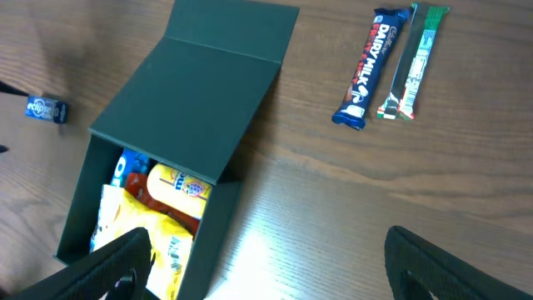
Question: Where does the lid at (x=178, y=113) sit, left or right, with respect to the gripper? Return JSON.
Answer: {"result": "left"}

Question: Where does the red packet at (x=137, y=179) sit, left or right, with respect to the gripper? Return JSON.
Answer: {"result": "left"}

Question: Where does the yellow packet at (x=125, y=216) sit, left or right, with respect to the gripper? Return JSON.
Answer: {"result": "left"}

